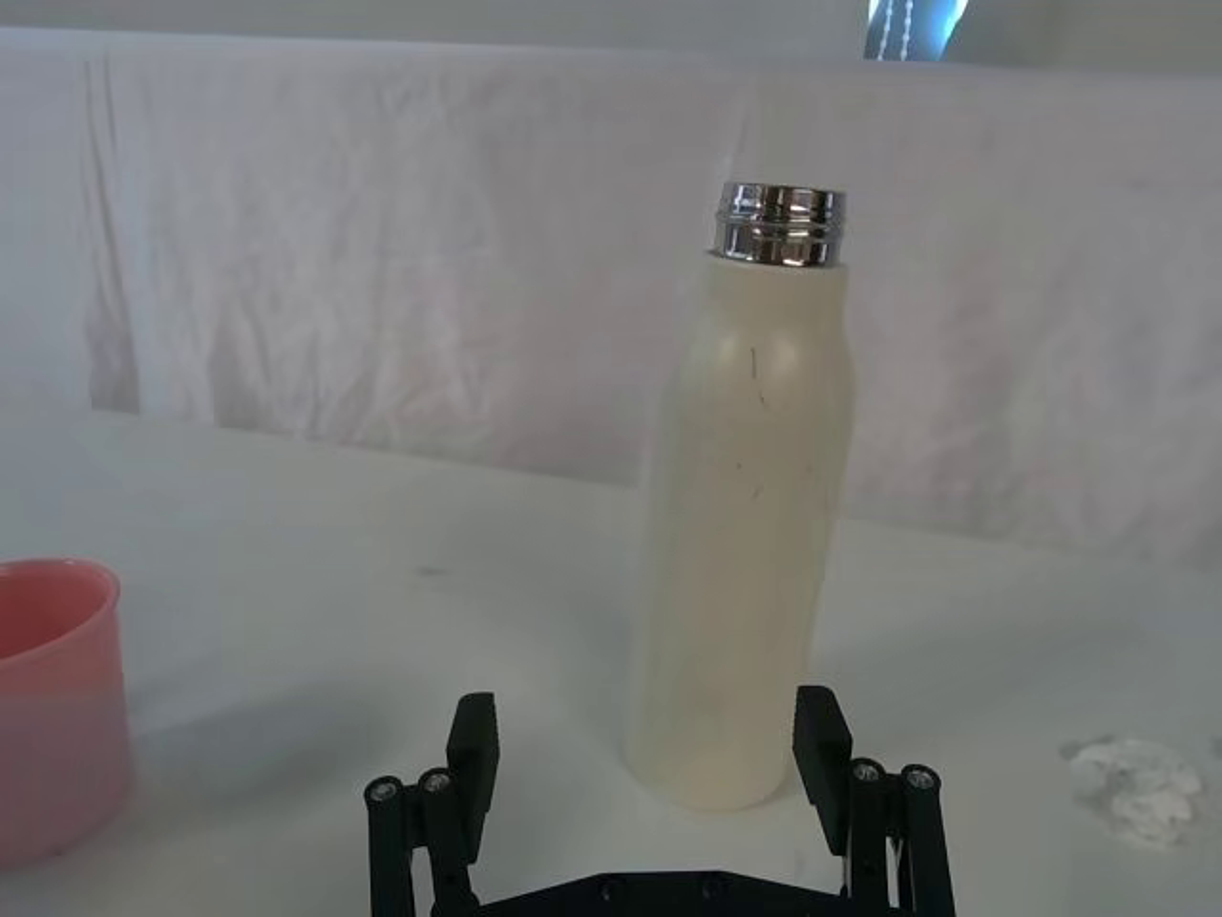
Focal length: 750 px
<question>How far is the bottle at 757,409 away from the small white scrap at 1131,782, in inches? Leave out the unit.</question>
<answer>9.7</answer>
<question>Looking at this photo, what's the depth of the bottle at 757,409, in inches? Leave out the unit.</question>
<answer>8.8</answer>
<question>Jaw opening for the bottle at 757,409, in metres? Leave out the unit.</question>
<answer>0.063</answer>
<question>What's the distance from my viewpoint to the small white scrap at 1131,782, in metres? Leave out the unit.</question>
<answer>0.312</answer>
